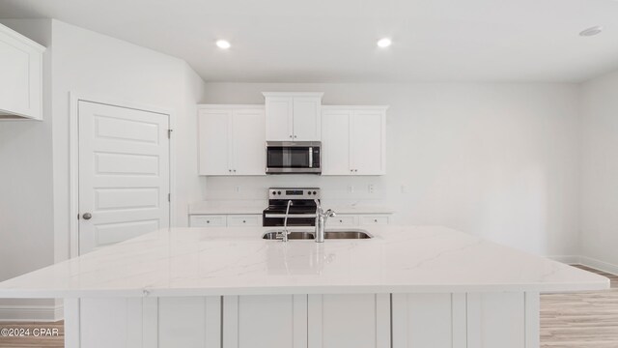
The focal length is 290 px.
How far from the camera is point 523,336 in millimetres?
1217

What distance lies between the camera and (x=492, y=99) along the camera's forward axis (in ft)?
13.9

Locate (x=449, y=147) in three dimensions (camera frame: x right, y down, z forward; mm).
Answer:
(2042, -386, 4242)

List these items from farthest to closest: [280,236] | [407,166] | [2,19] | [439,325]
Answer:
[407,166]
[2,19]
[280,236]
[439,325]

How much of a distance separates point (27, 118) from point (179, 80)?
4.57 ft

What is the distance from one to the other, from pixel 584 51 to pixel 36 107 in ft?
17.6

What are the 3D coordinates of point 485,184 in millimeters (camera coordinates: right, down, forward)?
(2561, 147, 4242)

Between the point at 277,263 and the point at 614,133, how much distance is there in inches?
192

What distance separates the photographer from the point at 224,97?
13.5 feet

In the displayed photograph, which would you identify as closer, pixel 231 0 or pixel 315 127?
pixel 231 0

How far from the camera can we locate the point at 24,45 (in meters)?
2.28

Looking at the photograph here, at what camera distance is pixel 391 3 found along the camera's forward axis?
2271 millimetres

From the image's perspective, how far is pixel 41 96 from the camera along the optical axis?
2.45 m

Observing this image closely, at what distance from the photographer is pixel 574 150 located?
13.9 ft

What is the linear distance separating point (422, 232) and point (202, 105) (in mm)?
3094

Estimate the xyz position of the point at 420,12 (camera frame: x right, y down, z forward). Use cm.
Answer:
(91, -132, 239)

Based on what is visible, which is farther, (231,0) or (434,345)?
(231,0)

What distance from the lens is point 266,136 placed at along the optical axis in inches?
147

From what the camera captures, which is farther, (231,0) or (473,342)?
(231,0)

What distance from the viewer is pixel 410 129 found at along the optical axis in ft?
13.9

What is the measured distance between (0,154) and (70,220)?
77 cm

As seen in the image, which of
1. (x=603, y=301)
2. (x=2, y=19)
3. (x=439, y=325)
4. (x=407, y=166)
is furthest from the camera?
(x=407, y=166)

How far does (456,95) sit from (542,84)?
4.13ft
